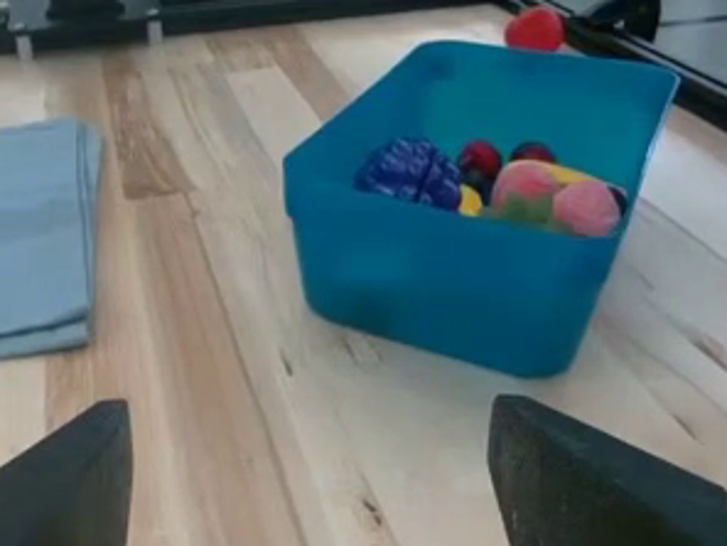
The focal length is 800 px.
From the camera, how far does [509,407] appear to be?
10.5cm

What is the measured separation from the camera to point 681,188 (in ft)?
1.500

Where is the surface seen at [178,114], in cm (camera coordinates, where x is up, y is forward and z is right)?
(10.6, 52.3, -12.5)

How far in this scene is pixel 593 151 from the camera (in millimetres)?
410

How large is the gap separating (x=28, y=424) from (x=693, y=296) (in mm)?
284

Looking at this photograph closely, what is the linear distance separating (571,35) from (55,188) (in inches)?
16.74

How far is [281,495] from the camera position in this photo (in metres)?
0.258

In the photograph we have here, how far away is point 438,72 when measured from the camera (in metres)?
0.422

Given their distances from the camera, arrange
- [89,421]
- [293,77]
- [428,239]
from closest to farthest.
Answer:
[89,421], [428,239], [293,77]

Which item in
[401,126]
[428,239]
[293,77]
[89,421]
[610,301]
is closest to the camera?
[89,421]

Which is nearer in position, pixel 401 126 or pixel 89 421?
pixel 89 421

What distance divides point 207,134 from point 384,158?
0.176 meters

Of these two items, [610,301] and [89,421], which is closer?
[89,421]

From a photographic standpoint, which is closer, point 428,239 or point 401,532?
point 401,532

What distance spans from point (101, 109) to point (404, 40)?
26.1 cm

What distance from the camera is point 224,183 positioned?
1.444ft

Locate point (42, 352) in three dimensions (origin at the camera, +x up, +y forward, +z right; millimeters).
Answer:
(-33, 310, -132)

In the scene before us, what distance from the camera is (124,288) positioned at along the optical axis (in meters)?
0.350

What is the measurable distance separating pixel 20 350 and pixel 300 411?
0.119m

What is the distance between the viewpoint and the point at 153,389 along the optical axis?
0.973 feet

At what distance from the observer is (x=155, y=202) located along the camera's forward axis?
42.0 cm

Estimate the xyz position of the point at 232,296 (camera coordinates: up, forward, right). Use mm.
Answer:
(-11, 351, -60)

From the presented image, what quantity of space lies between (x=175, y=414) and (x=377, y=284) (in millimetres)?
92
